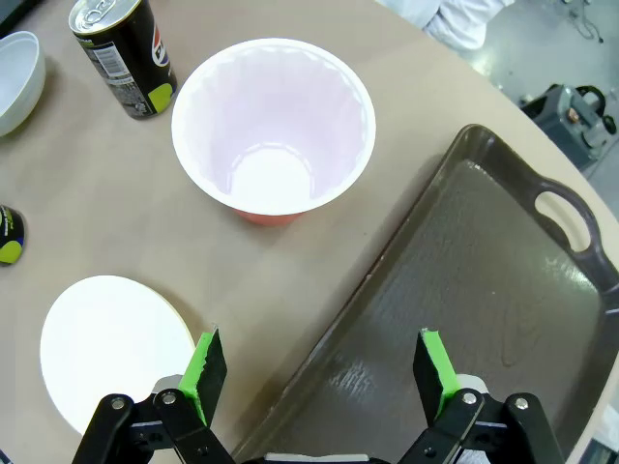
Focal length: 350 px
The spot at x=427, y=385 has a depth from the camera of 123 mm.
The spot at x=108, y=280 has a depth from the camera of 187 mm.
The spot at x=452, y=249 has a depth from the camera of 266 mm.
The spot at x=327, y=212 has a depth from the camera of 261 mm.
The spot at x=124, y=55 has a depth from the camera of 176 mm.
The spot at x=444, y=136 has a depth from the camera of 285 mm.
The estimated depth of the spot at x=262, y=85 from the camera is 190 mm.
